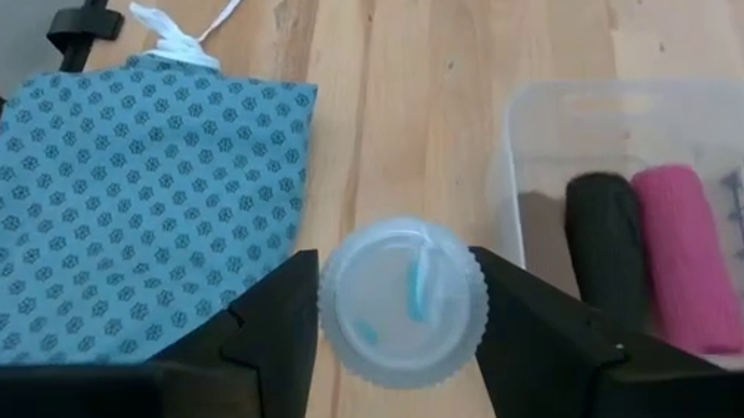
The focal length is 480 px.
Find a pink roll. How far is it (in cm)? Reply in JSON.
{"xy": [688, 272], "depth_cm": 26.4}
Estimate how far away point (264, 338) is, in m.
0.064
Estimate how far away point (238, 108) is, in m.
0.327
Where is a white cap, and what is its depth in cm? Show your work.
Pixel: (403, 303)
Opposite edges: (397, 219), (409, 387)
Size in pixels = sqrt((409 - 397)**2 + (387 - 219)**2) = 168 px
Real size ~ 3.3 cm
Distance = focal length * real size / size in pixels = 480 * 3.3 / 168 = 9.4 cm
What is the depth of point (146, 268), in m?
0.291
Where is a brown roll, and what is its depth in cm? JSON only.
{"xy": [546, 238], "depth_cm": 27.4}
